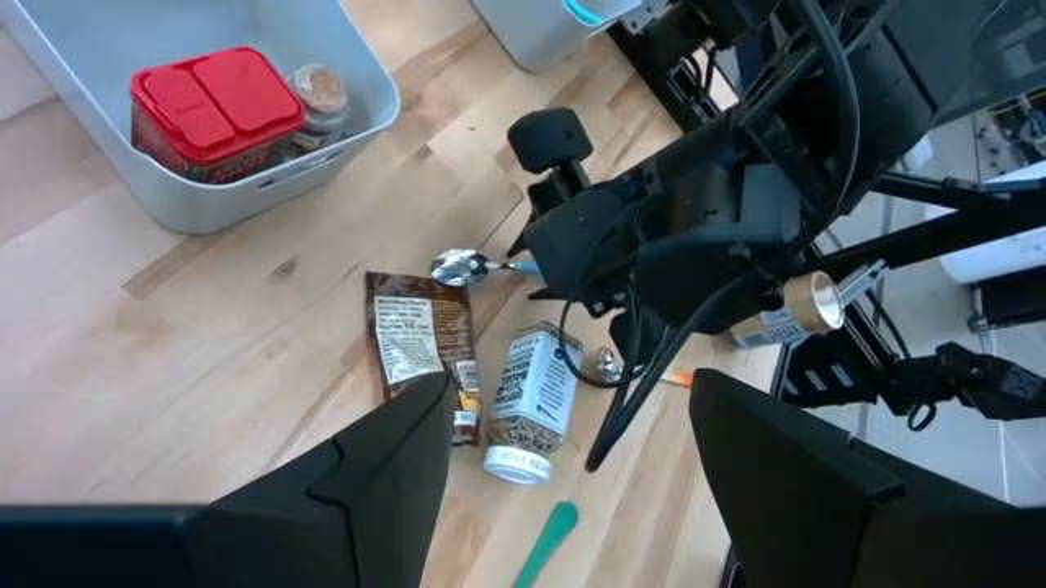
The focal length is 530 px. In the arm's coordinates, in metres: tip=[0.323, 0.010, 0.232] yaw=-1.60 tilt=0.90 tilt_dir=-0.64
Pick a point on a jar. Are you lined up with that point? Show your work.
Jar: at (531, 409)
Going straight down, the gripper lands at: (292, 455)
Error right in the picture ~ 0.138 m
Error up in the picture ~ 0.033 m
Picture right, in the arm's axes = (cos(yaw), sin(yaw)) = (cos(-1.60), sin(-1.60)) = (-0.029, -1.000)
Picture up, in the arm's axes = (-sin(yaw), cos(yaw)) = (1.000, -0.029)
Move = error right * picture right + error up * picture up = 0.138 * (-0.029, -1.000) + 0.033 * (1.000, -0.029) = (0.029, -0.139) m
Target = tip + move = (0.323, 0.010) + (0.029, -0.139) = (0.352, -0.129) m
Length of the move = sqrt(0.029**2 + (-0.139)**2) = 0.142 m
Lined up (within 0.02 m)? 0.142 >= 0.02, so no
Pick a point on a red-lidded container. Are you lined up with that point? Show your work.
Red-lidded container: at (219, 111)
Going straight down, the gripper lands at: (292, 455)
Error right in the picture ~ -0.072 m
Error up in the picture ~ 0.147 m
Picture right, in the arm's axes = (cos(yaw), sin(yaw)) = (cos(-1.60), sin(-1.60)) = (-0.029, -1.000)
Picture up, in the arm's axes = (-sin(yaw), cos(yaw)) = (1.000, -0.029)
Move = error right * picture right + error up * picture up = -0.072 * (-0.029, -1.000) + 0.147 * (1.000, -0.029) = (0.149, 0.068) m
Target = tip + move = (0.323, 0.010) + (0.149, 0.068) = (0.472, 0.078) m
Length of the move = sqrt(0.149**2 + 0.068**2) = 0.164 m
Lined up (within 0.02 m)? 0.164 >= 0.02, so no
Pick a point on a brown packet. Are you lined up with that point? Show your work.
Brown packet: at (419, 311)
Going straight down, the gripper lands at: (292, 455)
Error right in the picture ~ 0.069 m
Error up in the picture ~ 0.099 m
Picture right, in the arm's axes = (cos(yaw), sin(yaw)) = (cos(-1.60), sin(-1.60)) = (-0.029, -1.000)
Picture up, in the arm's axes = (-sin(yaw), cos(yaw)) = (1.000, -0.029)
Move = error right * picture right + error up * picture up = 0.069 * (-0.029, -1.000) + 0.099 * (1.000, -0.029) = (0.097, -0.072) m
Target = tip + move = (0.323, 0.010) + (0.097, -0.072) = (0.420, -0.062) m
Length of the move = sqrt(0.097**2 + (-0.072)**2) = 0.121 m
Lined up (within 0.02 m)? 0.121 >= 0.02, so no
